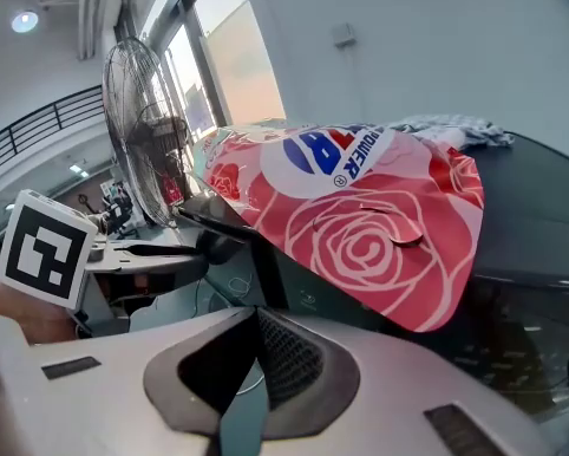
What is the depth value of the point at (201,102)?
Options: 149.5cm | 97.8cm
149.5cm

distance from camera to the point at (169,261)?
Options: 15.0cm | 7.3cm
15.0cm

Find the distance between the point at (334,137) and the camera.
Options: 13.1cm | 8.2cm | 5.2cm
13.1cm

Is the point at (397,142) more in the foreground than the point at (218,84)?
Options: Yes | No
Yes

The point at (278,144): less than 7cm from camera?
Options: Yes | No
No

Taking 6cm as the threshold, is the point at (261,203) beyond it from the camera?
Options: No | Yes
Yes

Checking: how far is the point at (397,142) from the point at (261,203)?
Options: 7.6cm | 25.0cm | 11.3cm | 16.8cm
11.3cm

